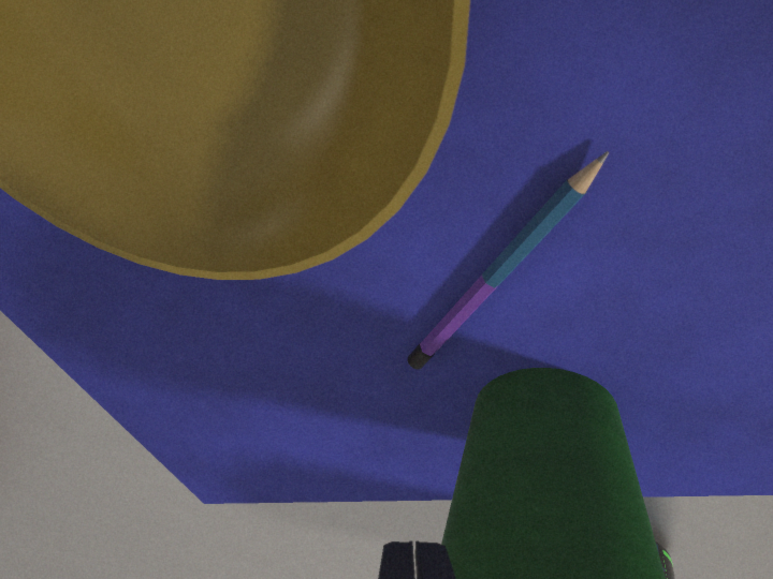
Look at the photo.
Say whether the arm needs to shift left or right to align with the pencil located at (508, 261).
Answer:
Right
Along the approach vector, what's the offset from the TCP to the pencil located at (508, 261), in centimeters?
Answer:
6.1 cm
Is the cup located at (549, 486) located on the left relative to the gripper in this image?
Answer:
Nope
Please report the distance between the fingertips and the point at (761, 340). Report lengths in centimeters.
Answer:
13.6 cm
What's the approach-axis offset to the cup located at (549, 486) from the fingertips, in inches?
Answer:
1.4 in
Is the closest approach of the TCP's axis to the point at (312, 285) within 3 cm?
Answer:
Nope
